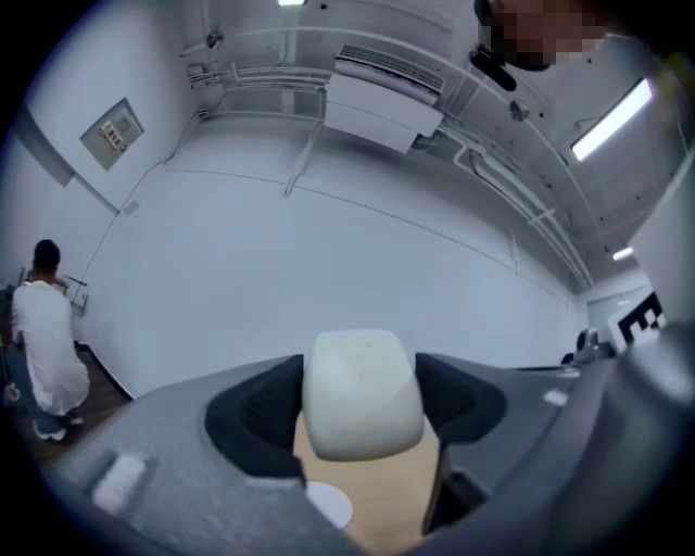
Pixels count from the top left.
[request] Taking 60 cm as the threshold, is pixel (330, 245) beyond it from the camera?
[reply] Yes.
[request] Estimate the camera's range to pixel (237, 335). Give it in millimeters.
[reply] 775 mm.
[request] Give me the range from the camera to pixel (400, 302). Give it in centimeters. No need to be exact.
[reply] 103 cm.
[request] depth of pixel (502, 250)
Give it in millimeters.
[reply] 1487 mm.
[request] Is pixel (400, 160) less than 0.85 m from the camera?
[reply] No.
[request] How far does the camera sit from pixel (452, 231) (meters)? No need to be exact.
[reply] 1.34 m.
